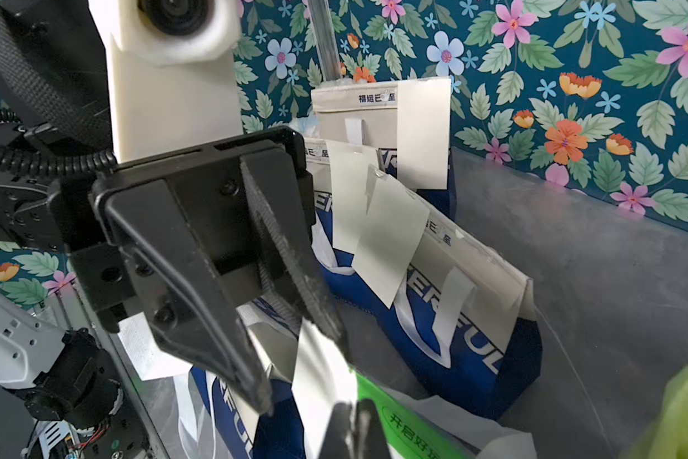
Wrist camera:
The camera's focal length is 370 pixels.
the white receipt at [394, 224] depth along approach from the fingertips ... 27.5 centimeters
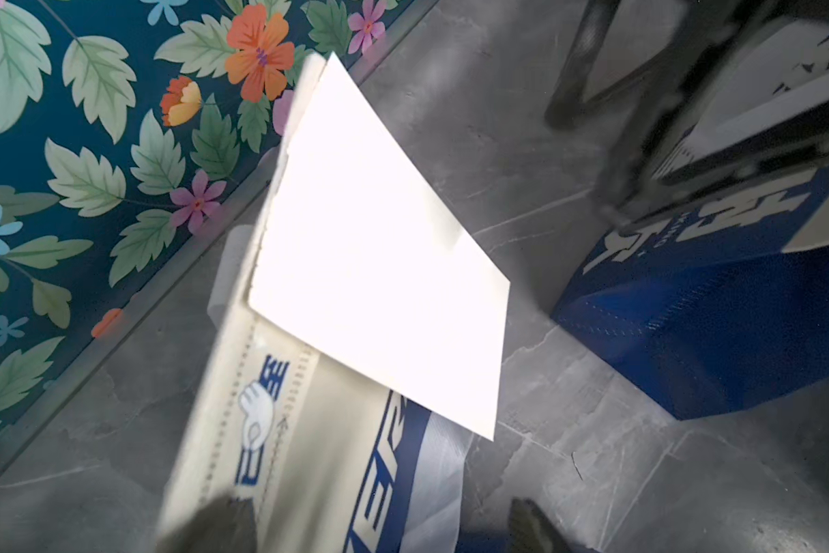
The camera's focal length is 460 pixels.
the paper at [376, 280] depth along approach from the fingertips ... 6.7 centimeters
